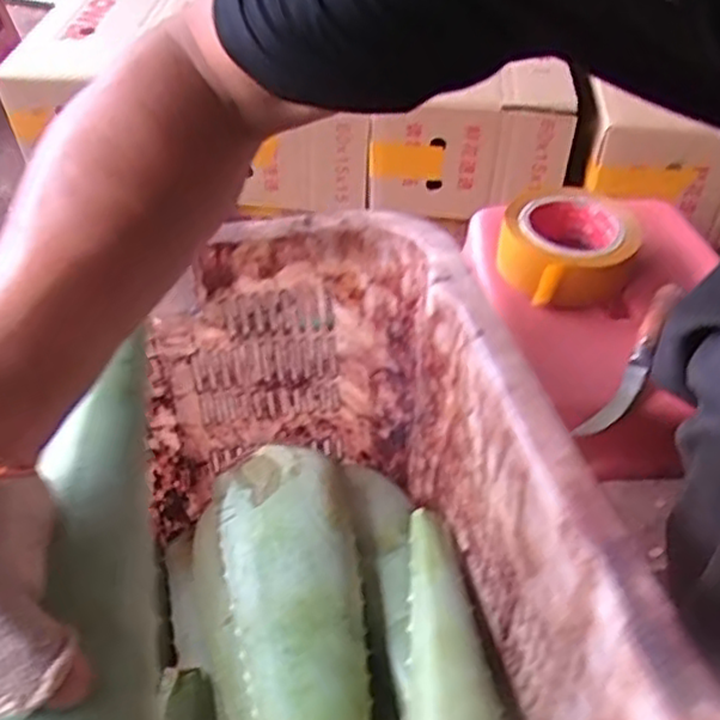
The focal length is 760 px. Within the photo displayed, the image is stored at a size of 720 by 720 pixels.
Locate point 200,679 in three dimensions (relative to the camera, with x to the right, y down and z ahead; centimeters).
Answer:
(-11.1, 22.3, 52.9)

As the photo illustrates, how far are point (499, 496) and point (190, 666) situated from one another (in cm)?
27.4

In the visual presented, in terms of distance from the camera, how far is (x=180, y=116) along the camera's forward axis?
0.333 meters

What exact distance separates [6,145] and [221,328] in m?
1.092

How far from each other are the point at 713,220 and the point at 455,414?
1.712 feet

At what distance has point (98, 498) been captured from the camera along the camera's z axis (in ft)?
1.136

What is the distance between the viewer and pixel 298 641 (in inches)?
18.66

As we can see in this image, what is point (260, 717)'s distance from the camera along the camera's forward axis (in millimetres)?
459

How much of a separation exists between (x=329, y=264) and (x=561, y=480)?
27.5cm

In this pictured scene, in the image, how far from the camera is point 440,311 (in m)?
0.499

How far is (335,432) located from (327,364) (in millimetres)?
75

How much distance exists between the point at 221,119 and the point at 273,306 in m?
0.265

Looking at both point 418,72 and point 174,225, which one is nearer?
point 418,72

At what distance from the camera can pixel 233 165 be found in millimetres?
357

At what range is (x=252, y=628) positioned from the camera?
1.600 feet

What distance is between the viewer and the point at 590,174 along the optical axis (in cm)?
85.6

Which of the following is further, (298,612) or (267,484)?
(267,484)

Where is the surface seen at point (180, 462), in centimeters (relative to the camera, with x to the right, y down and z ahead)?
(-16.1, 9.1, 67.8)

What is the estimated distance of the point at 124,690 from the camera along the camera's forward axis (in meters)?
0.285

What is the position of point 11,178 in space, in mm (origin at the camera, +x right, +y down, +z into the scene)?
(-643, -334, 1399)

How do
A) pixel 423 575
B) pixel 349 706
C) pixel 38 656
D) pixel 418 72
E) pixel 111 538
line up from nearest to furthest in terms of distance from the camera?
pixel 38 656
pixel 418 72
pixel 111 538
pixel 349 706
pixel 423 575

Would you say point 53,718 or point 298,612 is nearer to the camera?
point 53,718

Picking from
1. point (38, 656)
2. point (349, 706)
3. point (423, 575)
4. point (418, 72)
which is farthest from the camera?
point (423, 575)
